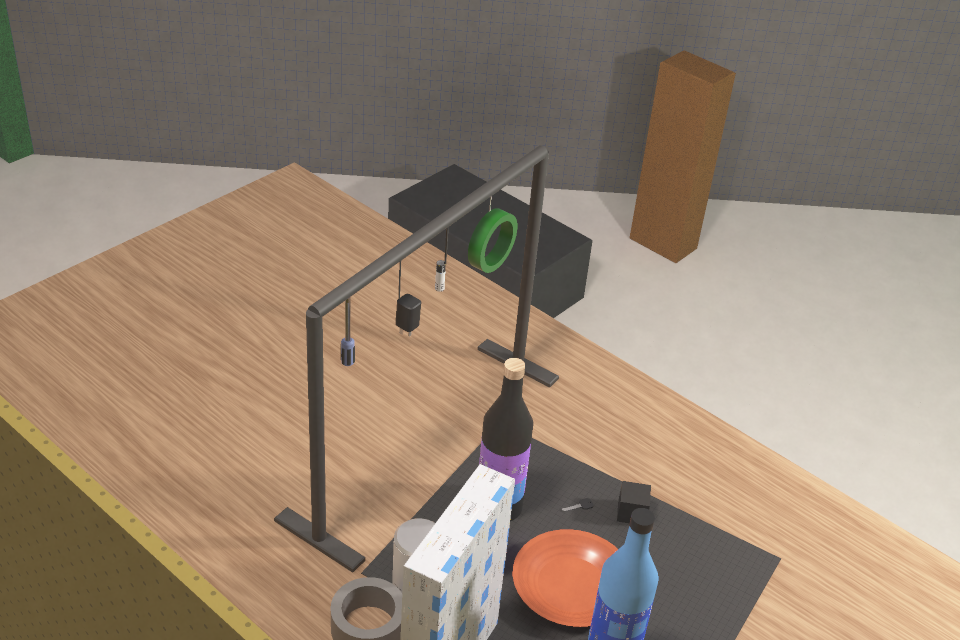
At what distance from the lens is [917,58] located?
4.092 metres

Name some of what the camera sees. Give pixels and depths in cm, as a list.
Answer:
- screwdriver (347, 341): 170.7 cm

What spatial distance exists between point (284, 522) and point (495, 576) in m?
0.391

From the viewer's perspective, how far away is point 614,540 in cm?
193.6

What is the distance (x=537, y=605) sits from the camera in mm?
1809

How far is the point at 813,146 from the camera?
4311mm

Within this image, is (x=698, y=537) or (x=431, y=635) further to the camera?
(x=698, y=537)

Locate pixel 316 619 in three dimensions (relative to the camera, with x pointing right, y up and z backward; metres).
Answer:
(-0.237, -0.434, -1.784)

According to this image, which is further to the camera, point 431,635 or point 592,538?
point 592,538

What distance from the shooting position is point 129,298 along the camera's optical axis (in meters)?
2.320

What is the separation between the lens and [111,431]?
2.048 m

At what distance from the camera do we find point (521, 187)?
14.541 ft

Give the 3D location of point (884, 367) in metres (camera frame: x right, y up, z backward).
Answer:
(1.244, -0.146, -3.786)

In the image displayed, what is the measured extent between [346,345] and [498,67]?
102.41 inches

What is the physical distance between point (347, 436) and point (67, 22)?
2.573 meters

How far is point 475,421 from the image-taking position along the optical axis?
2126 mm

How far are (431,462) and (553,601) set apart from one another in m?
0.338

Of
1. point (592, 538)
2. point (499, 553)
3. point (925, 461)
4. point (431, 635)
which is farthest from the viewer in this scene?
point (925, 461)
